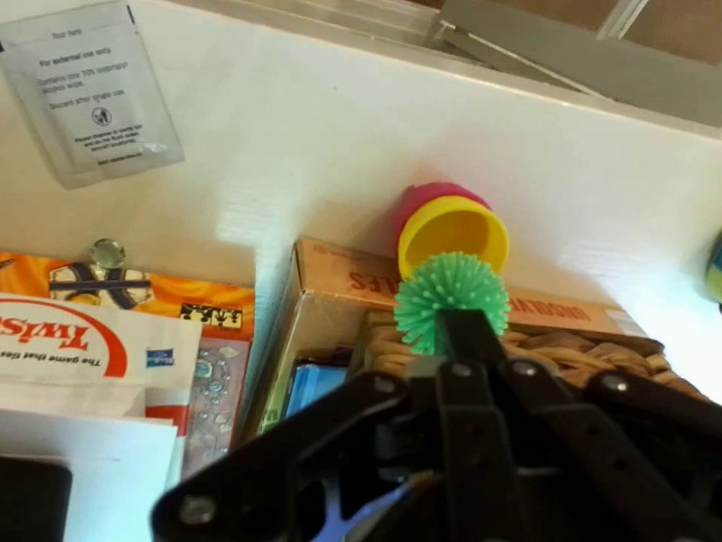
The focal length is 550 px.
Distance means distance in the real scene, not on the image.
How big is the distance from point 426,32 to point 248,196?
3.329ft

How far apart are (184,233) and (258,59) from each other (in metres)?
0.106

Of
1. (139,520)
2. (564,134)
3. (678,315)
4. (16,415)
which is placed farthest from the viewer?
(678,315)

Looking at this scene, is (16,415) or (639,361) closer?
(16,415)

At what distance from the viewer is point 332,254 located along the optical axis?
32.3cm

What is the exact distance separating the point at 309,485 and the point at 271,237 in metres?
0.240

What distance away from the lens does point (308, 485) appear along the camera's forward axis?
0.319ft

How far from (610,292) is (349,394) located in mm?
323

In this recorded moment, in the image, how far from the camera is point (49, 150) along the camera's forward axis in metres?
0.280

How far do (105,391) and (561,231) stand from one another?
0.905 feet

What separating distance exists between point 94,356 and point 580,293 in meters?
0.305

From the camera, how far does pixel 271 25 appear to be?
0.270 m

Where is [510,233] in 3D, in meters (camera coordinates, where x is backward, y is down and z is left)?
(-0.349, -0.024, -0.095)

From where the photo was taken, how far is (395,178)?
0.318 m

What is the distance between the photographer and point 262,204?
315 millimetres

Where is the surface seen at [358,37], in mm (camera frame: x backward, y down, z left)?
(-293, -124, 1)

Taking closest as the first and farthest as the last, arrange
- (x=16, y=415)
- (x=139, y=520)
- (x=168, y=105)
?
1. (x=16, y=415)
2. (x=139, y=520)
3. (x=168, y=105)

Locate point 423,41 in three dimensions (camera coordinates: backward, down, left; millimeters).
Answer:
(-1184, -492, -133)

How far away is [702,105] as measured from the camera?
491mm

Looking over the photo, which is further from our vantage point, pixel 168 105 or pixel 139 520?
pixel 168 105

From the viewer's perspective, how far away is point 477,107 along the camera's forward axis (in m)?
0.303

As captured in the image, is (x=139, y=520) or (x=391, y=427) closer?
(x=391, y=427)

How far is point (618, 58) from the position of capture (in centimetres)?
62.1
